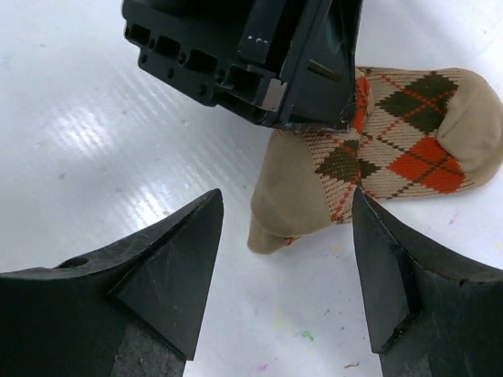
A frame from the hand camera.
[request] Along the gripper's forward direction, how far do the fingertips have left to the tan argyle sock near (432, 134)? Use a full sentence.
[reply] The fingertips would draw even with the tan argyle sock near (432, 134) after a forward move of 6.2 cm.
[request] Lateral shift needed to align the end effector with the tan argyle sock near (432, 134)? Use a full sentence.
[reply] The off-center distance of the tan argyle sock near (432, 134) from the gripper centerline is 8.2 cm right.
